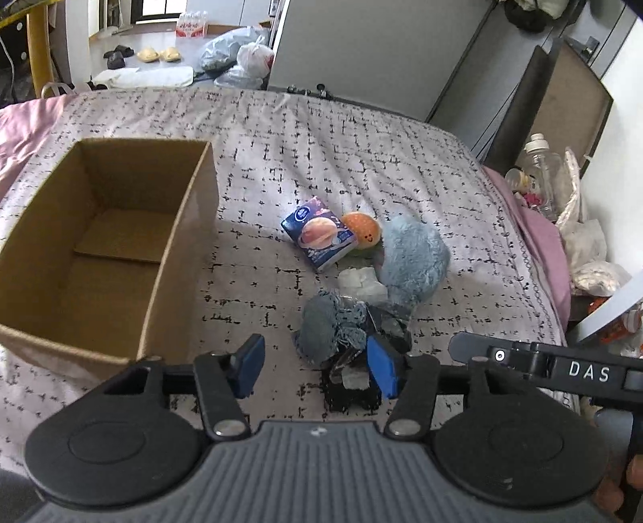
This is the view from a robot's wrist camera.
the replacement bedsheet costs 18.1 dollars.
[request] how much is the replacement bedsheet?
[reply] it costs 18.1 dollars.
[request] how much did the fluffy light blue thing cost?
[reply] can't tell from the photo
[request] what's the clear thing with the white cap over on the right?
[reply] it looks like a clear plastic bottle.
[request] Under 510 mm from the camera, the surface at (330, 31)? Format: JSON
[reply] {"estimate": false}
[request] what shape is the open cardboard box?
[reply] it's rectangular, with straight sides and an open top.
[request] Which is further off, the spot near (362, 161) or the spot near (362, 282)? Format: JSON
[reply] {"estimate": "spot near (362, 161)"}
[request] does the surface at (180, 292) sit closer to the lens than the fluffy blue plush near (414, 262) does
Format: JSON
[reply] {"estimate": true}
